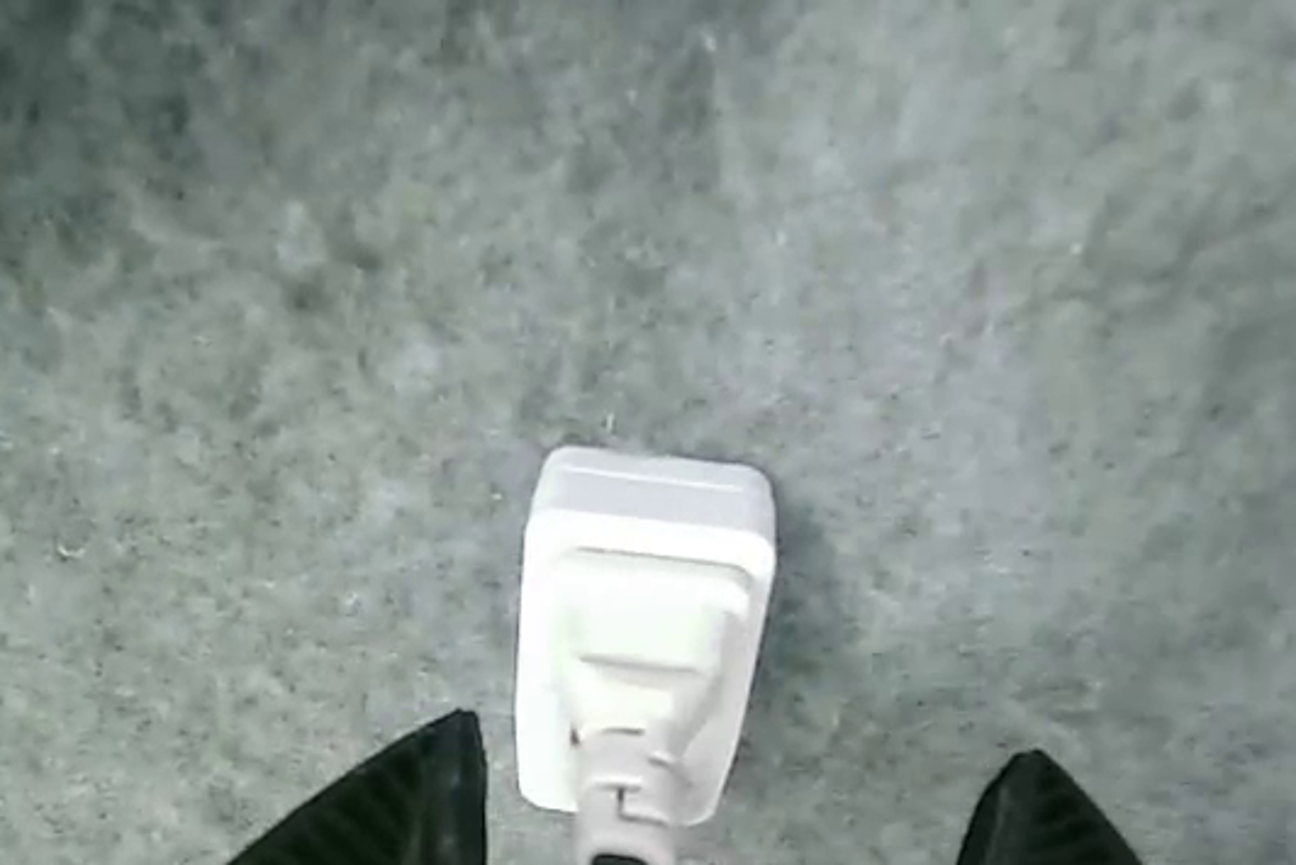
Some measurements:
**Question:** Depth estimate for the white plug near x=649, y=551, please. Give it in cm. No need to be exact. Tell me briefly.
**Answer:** Seen from the camera, the white plug near x=649, y=551 lies at a depth of 13 cm.

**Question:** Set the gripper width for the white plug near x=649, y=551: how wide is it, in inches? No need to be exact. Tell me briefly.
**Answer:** To grasp the white plug near x=649, y=551, the gripper must open about 1 in.

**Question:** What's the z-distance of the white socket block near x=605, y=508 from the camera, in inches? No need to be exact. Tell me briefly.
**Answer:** From the lens, the white socket block near x=605, y=508 is about 5 in away.

